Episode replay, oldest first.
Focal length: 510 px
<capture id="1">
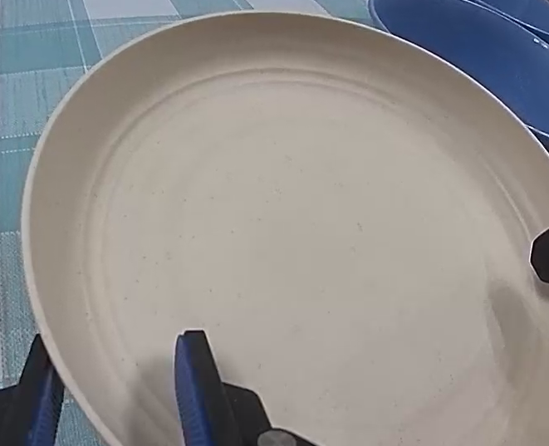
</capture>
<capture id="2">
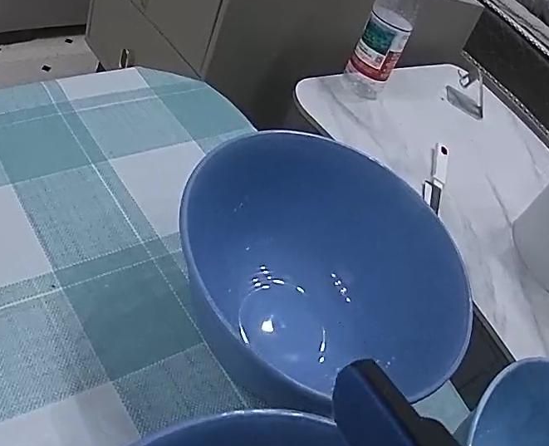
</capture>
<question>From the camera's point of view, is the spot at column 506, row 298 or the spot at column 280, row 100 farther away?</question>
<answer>the spot at column 280, row 100</answer>
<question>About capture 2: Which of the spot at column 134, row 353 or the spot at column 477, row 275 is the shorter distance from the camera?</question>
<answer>the spot at column 134, row 353</answer>
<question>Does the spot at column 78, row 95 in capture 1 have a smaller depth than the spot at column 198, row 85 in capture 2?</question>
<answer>yes</answer>
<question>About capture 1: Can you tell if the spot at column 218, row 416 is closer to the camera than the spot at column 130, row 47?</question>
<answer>yes</answer>
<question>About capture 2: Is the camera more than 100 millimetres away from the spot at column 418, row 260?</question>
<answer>yes</answer>
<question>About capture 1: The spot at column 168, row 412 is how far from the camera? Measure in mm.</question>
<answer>124 millimetres</answer>
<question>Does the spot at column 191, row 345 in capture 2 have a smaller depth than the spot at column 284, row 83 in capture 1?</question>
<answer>no</answer>
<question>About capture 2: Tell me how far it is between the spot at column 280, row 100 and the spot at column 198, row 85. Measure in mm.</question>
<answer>404 millimetres</answer>
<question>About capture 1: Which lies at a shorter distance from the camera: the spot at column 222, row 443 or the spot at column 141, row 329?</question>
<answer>the spot at column 222, row 443</answer>
